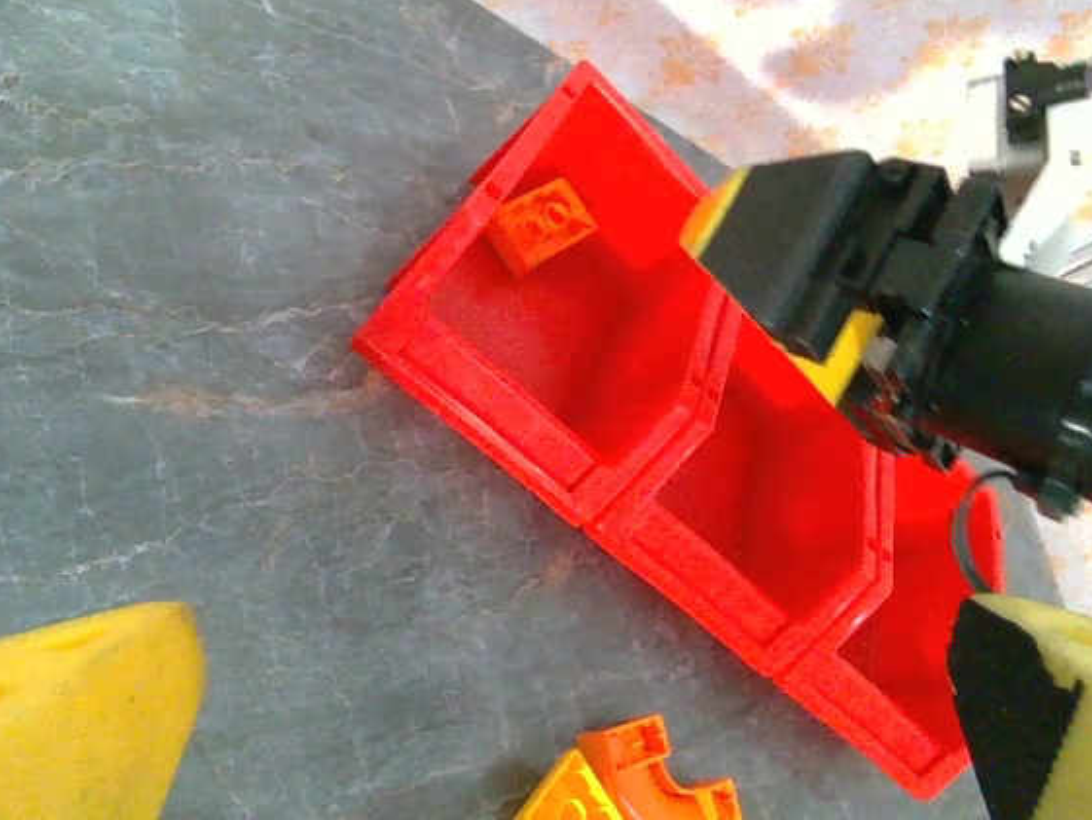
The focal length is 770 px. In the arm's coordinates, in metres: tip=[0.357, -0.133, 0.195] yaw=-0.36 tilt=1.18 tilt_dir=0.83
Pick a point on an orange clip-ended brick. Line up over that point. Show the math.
Orange clip-ended brick: pixel (538, 224)
Spot straight below the gripper: (142, 756)
Gap right in the image ≈ 0.115 m
Gap up in the image ≈ 0.245 m
Image right, in the arm's axes = (cos(yaw), sin(yaw)) = (cos(-0.36), sin(-0.36)) = (0.936, -0.352)
Image up, in the arm's axes = (-sin(yaw), cos(yaw)) = (0.352, 0.936)
Move = gap right · image right + gap up · image up = 0.115 · (0.936, -0.352) + 0.245 · (0.352, 0.936) = (0.194, 0.189) m
Target = tip + move = (0.357, -0.133) + (0.194, 0.189) = (0.551, 0.056) m
Length of the move = √(0.194² + 0.189²) = 0.271 m
Lined up before the move (within 0.02 m)? 0.271 ≥ 0.02, so no
